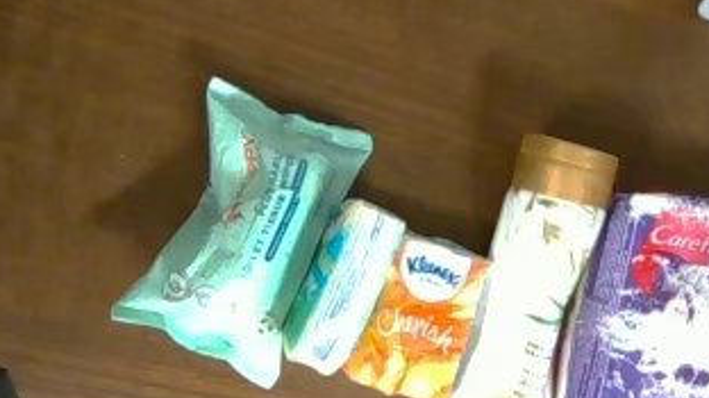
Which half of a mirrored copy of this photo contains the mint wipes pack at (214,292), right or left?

right

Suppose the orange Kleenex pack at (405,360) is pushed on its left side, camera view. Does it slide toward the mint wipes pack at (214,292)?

no

